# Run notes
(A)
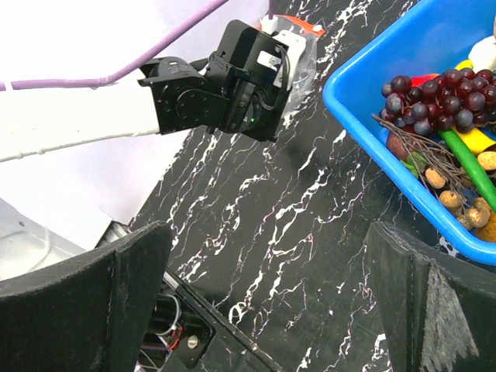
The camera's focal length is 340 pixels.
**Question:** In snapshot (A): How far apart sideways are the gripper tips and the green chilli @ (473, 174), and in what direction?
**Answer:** 19.5 centimeters right.

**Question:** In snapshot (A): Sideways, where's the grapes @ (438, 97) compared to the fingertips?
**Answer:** 19.8 centimeters right.

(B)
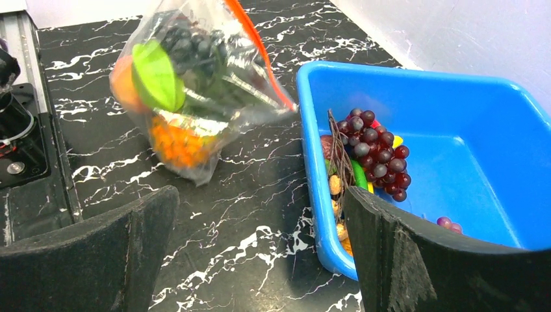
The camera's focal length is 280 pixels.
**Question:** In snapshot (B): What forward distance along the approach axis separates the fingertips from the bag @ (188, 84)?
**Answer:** ~18.5 centimeters.

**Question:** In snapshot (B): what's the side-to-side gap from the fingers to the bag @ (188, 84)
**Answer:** 8.6 centimeters left.

